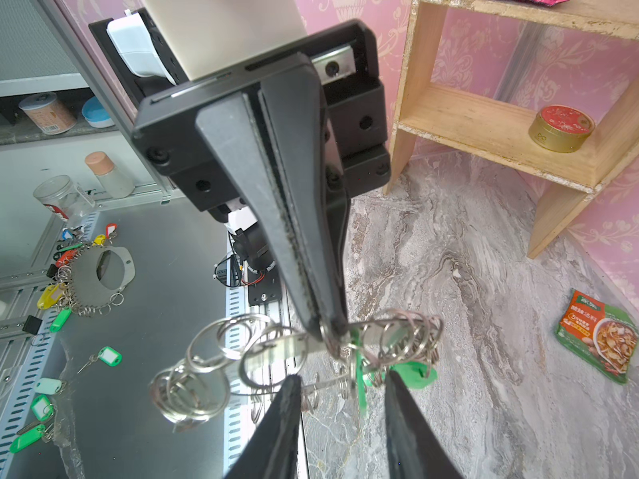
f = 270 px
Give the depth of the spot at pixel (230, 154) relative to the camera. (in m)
0.089 m.
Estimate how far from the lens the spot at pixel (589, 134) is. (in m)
0.462 m.
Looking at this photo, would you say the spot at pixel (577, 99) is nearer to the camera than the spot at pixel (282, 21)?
No.
